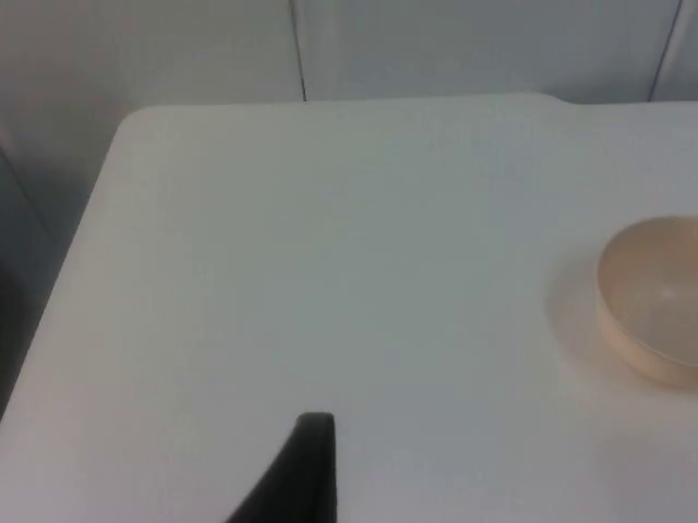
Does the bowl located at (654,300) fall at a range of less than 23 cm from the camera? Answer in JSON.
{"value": false}
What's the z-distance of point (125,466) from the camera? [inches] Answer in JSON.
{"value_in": 19.6}
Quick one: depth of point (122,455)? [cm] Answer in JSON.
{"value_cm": 50.4}
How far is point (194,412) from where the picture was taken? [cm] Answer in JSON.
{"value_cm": 52.4}
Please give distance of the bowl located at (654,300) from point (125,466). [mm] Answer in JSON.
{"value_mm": 444}
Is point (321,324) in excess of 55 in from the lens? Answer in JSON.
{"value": false}
